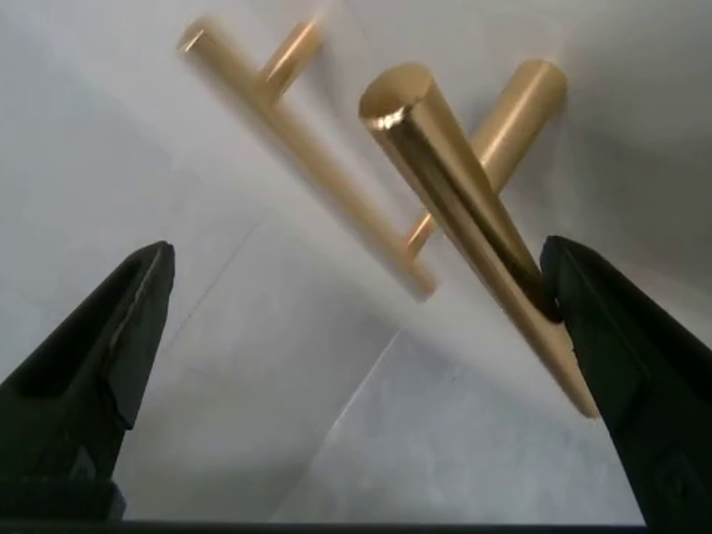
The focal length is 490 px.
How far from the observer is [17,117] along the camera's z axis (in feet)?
1.343

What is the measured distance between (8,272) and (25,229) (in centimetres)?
4.7

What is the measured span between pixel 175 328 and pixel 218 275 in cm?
8.4

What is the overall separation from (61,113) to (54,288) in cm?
17.8

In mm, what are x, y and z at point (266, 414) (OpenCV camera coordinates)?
(-140, 227, 744)

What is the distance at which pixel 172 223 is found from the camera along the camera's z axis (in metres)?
0.536

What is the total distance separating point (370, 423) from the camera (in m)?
0.832

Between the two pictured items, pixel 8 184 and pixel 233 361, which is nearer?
pixel 8 184

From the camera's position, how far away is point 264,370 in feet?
2.323

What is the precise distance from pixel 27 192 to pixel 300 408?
1.671 ft

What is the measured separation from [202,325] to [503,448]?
452 millimetres

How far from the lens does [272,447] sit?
0.779 metres

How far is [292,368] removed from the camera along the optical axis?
742 mm

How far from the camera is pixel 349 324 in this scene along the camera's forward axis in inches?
30.81

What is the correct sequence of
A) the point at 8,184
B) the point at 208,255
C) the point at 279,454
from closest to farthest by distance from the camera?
the point at 8,184
the point at 208,255
the point at 279,454

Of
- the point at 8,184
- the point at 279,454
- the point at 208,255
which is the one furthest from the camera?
the point at 279,454

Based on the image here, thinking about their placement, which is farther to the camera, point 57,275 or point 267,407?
point 267,407

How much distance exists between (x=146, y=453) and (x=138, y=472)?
31 millimetres

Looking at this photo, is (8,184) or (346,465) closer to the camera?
(8,184)

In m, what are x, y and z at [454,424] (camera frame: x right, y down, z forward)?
(0.148, 0.241, 0.756)

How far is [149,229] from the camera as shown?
52.2 cm

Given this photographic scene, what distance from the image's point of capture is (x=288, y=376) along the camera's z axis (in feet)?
2.430

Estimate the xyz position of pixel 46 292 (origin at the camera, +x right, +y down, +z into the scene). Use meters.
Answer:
(-0.320, 0.027, 0.481)
